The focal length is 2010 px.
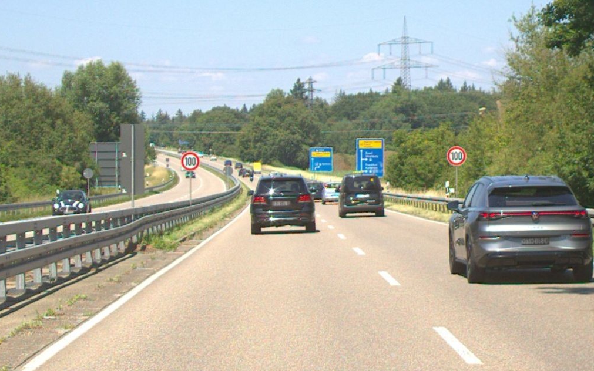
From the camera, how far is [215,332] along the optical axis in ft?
65.1

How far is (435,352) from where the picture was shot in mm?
17616

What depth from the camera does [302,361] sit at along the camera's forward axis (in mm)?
16785

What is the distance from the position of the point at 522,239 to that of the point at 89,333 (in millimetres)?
9154

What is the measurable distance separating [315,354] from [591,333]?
3434mm

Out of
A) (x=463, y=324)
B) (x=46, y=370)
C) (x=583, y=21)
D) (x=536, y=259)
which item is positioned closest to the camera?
(x=46, y=370)

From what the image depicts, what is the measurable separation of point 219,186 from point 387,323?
187ft

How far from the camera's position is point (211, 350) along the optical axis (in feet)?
59.1

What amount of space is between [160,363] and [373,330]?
393 cm

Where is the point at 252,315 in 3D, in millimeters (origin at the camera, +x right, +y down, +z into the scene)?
(-499, 1447, 22534)

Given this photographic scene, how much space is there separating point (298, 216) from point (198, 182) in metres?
19.9

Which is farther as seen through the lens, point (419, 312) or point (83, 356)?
point (419, 312)

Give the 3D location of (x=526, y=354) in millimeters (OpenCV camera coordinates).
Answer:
(1987, 1456, 17388)

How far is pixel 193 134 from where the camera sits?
77771mm

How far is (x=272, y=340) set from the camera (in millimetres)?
18960

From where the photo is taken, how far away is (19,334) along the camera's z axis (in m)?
19.5

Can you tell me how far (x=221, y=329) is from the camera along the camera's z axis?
67.4 feet

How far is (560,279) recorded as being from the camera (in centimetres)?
2870

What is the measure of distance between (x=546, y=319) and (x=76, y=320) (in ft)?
16.6

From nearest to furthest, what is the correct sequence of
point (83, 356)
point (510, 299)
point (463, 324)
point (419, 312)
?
point (83, 356), point (463, 324), point (419, 312), point (510, 299)

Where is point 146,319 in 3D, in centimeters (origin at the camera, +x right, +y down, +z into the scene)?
(-164, 145, 2179)

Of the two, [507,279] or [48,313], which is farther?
[507,279]

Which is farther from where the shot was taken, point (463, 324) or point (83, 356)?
point (463, 324)
